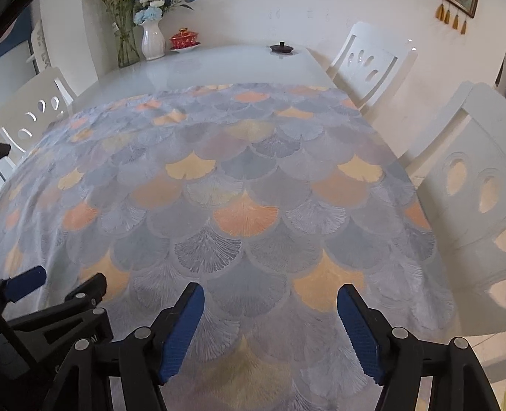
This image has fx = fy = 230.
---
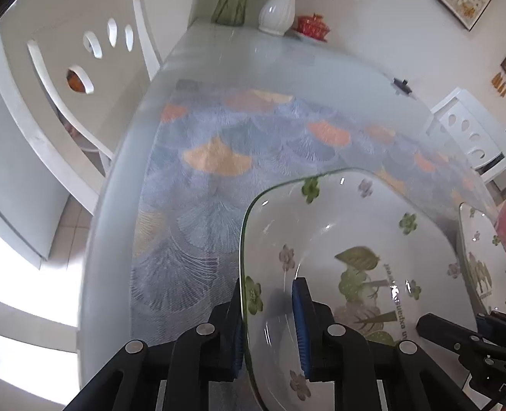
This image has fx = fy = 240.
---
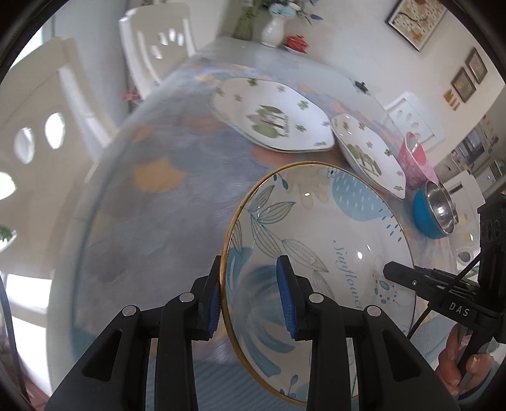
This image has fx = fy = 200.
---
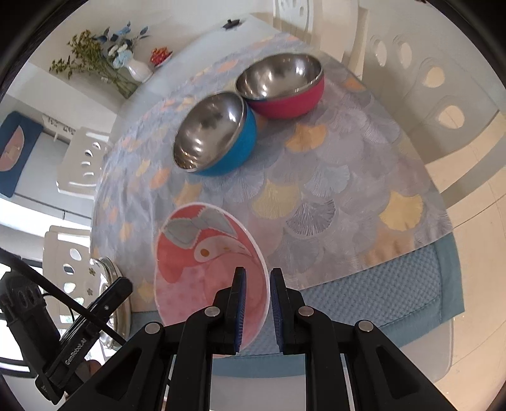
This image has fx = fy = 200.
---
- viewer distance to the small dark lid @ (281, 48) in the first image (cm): 62.2
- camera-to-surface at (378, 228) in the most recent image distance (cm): 17.0
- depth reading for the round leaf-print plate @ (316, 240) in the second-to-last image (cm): 16.3
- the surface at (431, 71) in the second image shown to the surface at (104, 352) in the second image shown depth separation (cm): 57.4
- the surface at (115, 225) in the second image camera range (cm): 13.6
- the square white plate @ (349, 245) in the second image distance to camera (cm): 15.4
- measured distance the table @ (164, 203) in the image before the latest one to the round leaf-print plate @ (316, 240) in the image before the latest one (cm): 14.7
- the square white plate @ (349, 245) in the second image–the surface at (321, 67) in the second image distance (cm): 42.7
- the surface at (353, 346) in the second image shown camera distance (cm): 6.2
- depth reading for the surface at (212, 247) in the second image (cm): 14.2
